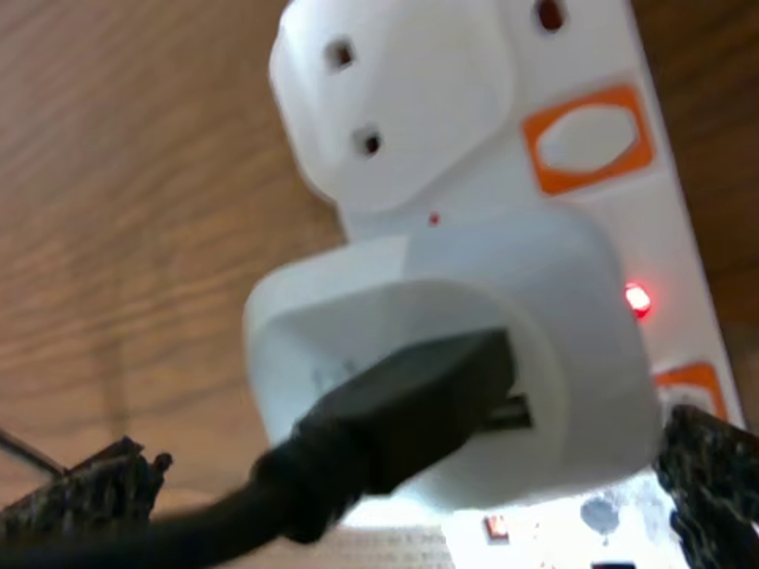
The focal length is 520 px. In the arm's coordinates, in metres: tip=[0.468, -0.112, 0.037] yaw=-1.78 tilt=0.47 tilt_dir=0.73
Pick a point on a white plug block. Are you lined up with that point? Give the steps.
White plug block: pixel (392, 68)
Where the gripper would land: (384, 470)
Error right in the picture ≈ -0.005 m
Error up in the picture ≈ 0.075 m
Picture right, in the arm's axes = (cos(yaw), sin(yaw)) = (cos(-1.78), sin(-1.78)) = (-0.208, -0.978)
Picture up, in the arm's axes = (-sin(yaw), cos(yaw)) = (0.978, -0.208)
Move = error right × picture right + error up × picture up = -0.005 × (-0.208, -0.978) + 0.075 × (0.978, -0.208) = (0.074, -0.011) m
Target = tip + move = (0.468, -0.112) + (0.074, -0.011) = (0.542, -0.123) m
Distance to move = √(0.074² + (-0.011)²) = 0.075 m
Lined up (within 0.02 m)? 0.075 ≥ 0.02, so no
